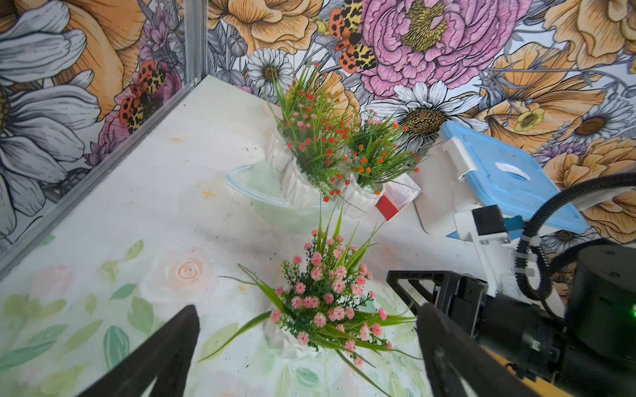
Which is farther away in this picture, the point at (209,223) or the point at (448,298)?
the point at (209,223)
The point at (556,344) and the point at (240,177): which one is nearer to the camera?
the point at (556,344)
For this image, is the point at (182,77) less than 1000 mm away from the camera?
yep
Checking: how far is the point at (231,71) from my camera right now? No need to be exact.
approximately 625 mm
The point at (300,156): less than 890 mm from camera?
yep
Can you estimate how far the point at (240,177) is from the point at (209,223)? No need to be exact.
approximately 109 mm
